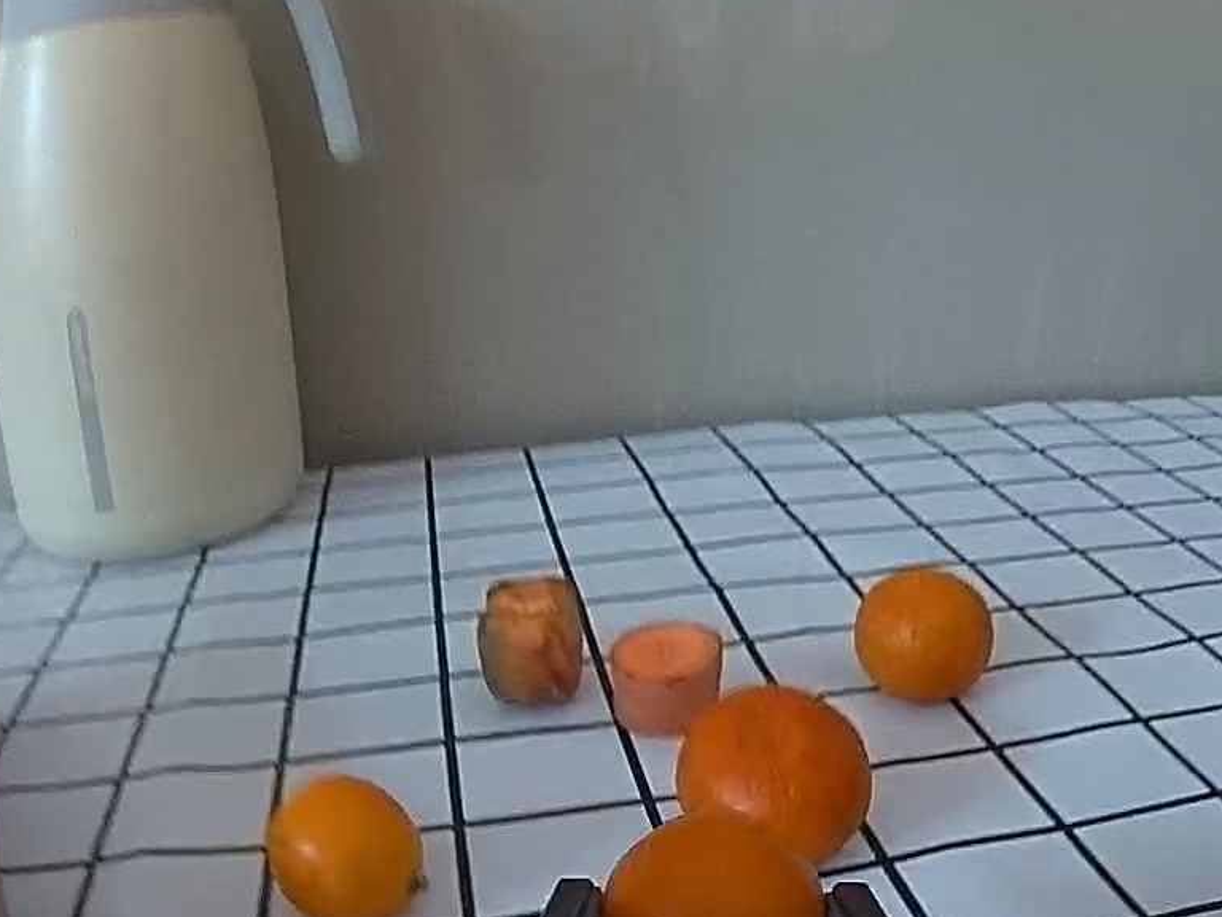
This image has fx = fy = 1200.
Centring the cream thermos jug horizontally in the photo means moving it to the right.
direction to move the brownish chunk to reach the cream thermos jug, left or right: left
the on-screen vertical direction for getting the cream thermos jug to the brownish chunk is down
